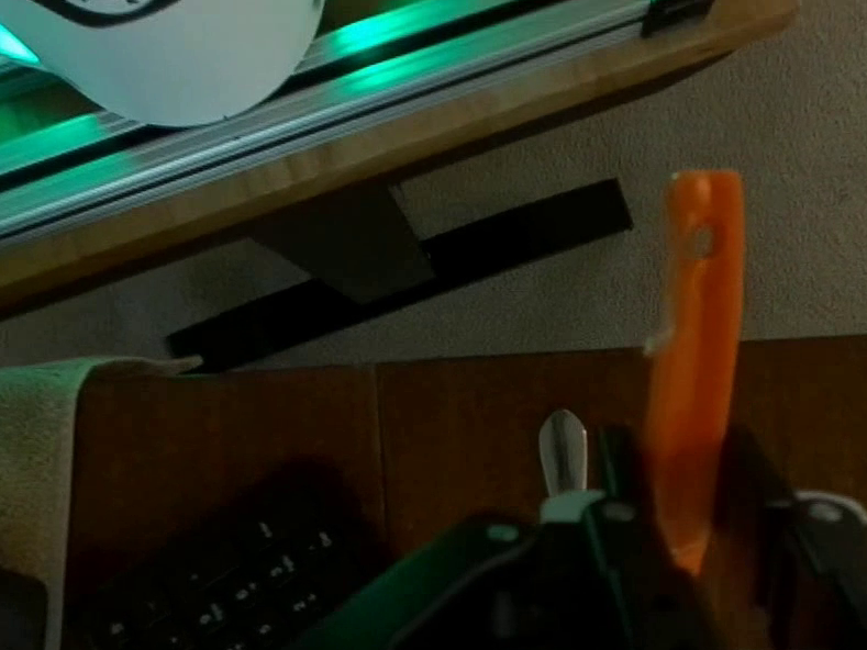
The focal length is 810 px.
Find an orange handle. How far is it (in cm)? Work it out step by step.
Pixel: (697, 357)
Edge pixels: (653, 366), (734, 375)
Apparent span = sqrt((734 - 653)^2 + (375 - 366)^2) = 81 px
Actual span ≈ 1.6 cm
Depth = focal length * actual span / apparent span = 810 * 1.6 / 81 = 16.0 cm
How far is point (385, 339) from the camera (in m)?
1.158
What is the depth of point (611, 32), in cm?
42.3
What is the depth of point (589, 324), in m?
1.175
